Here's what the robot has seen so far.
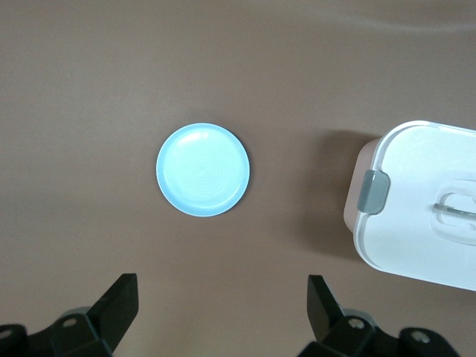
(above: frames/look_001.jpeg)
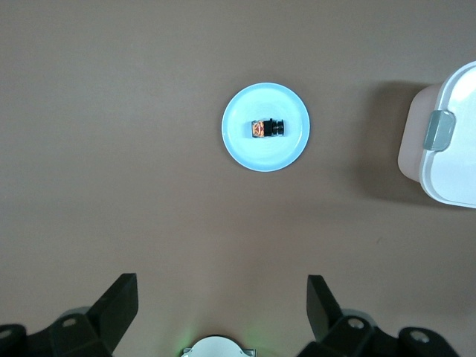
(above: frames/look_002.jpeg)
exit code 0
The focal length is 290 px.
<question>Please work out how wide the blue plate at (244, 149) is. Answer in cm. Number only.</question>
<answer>18.6</answer>
